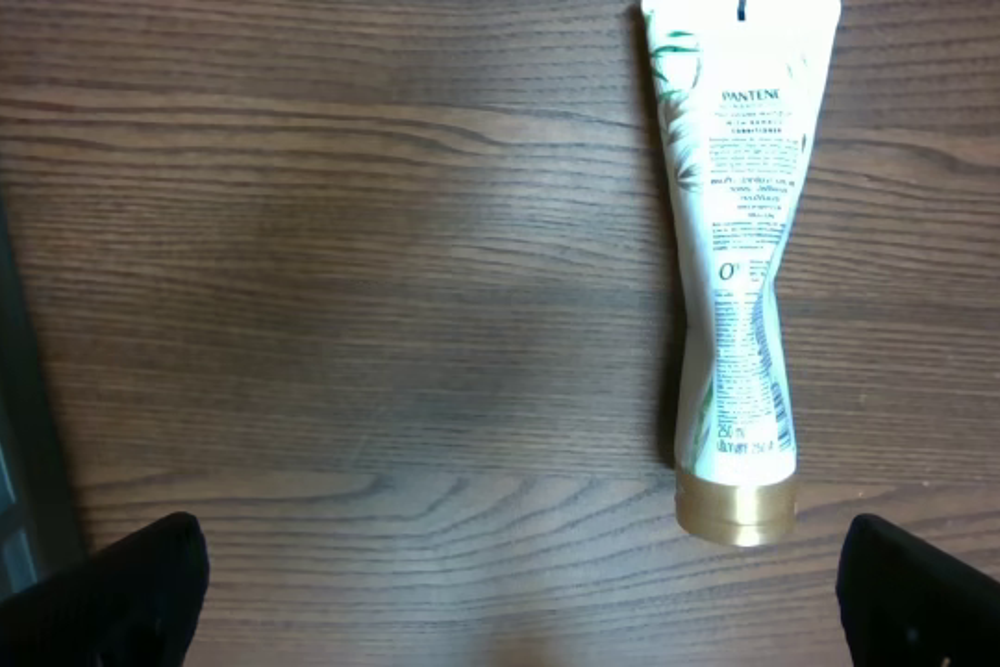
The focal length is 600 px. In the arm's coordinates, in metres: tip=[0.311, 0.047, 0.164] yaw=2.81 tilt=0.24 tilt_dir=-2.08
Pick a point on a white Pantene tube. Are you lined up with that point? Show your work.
White Pantene tube: at (739, 56)
Where the gripper would land: (495, 326)
Gap right in the picture ~ 0.090 m
Gap up in the picture ~ 0.107 m
Picture right, in the arm's axes = (cos(yaw), sin(yaw)) = (cos(2.81), sin(2.81)) = (-0.946, 0.326)
Picture up, in the arm's axes = (-sin(yaw), cos(yaw)) = (-0.326, -0.946)
Move = gap right * picture right + gap up * picture up = 0.090 * (-0.946, 0.326) + 0.107 * (-0.326, -0.946) = (-0.120, -0.072) m
New position = tip + move = (0.311, 0.047) + (-0.120, -0.072) = (0.191, -0.025) m
Length of the move = sqrt((-0.120)**2 + (-0.072)**2) = 0.140 m
Lined up (within 0.02 m)? 0.140 >= 0.02, so no
